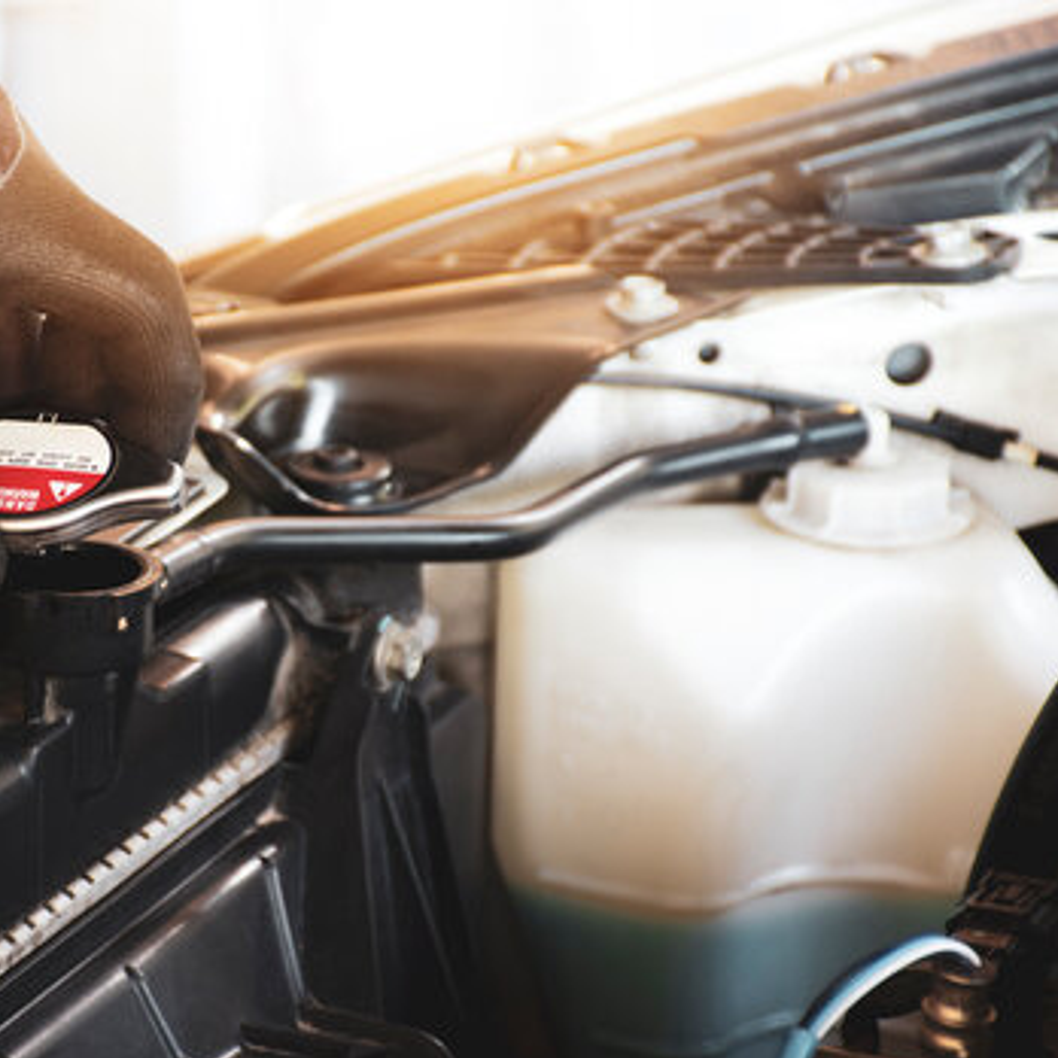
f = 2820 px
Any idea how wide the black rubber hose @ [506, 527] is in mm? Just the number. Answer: 11
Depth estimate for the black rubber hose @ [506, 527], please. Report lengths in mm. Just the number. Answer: 806
